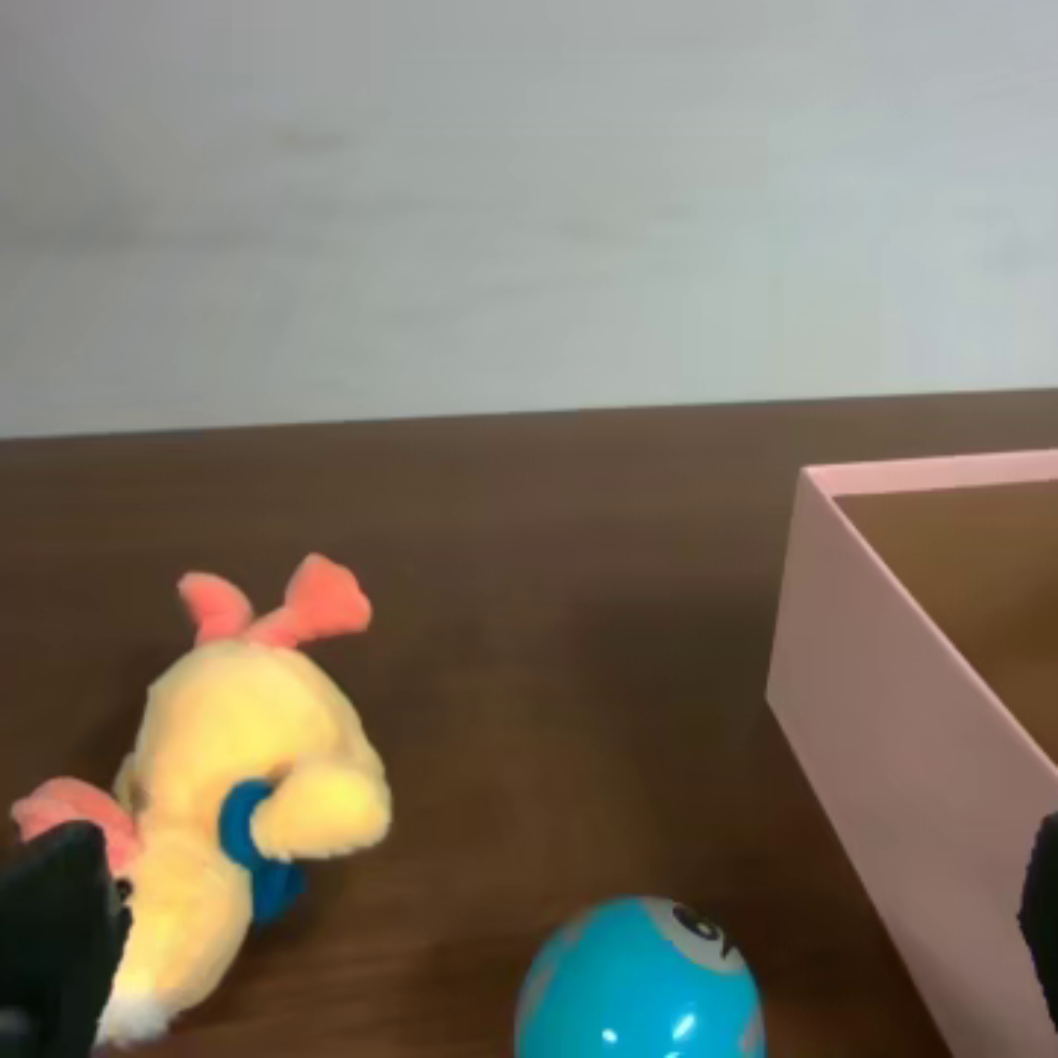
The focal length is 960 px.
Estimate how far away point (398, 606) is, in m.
0.435
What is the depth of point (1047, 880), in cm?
9.2
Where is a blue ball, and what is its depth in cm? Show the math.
Position in the image: (642, 985)
Opposite edges: (530, 977), (750, 977)
Apparent size = 750 - 530 = 220 px
Actual size ~ 5.0 cm
Depth = focal length * actual size / apparent size = 960 * 5.0 / 220 = 21.8 cm
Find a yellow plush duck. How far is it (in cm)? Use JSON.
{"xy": [248, 783], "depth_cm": 26.7}
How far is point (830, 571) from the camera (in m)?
0.310
